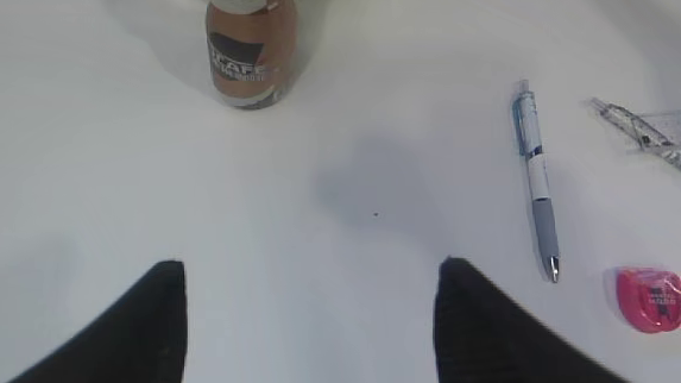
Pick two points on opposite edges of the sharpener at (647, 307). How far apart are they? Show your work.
True span ≈ 4.1 cm
Edge pixels: (647, 268), (647, 333)
Apparent span = 333 - 268 = 65 px
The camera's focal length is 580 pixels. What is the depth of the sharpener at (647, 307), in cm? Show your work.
Depth = focal length * true span / apparent span = 580 * 4.1 / 65 = 36.6 cm
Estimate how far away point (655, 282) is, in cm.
37.6
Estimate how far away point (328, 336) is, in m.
0.364
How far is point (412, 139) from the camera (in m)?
0.421
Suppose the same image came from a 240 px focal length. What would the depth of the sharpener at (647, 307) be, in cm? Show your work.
Depth = focal length * true span / apparent span = 240 * 4.1 / 65 = 15.1 cm
